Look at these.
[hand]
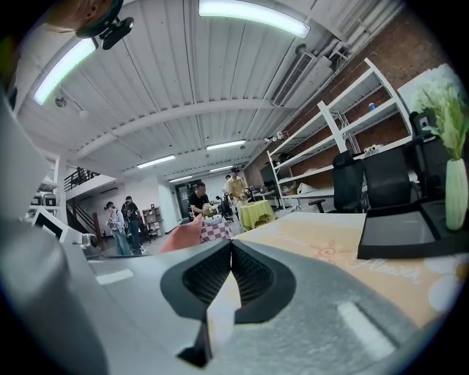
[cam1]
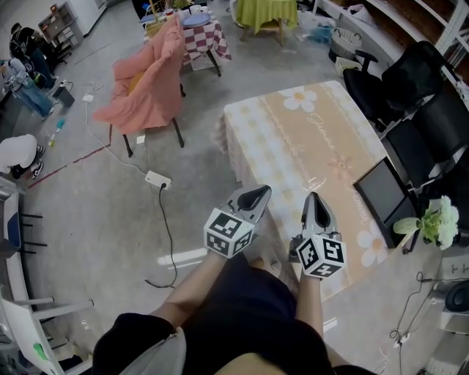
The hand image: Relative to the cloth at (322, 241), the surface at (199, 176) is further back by 4.9 m.
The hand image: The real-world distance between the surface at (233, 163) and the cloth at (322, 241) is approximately 5.3 m.
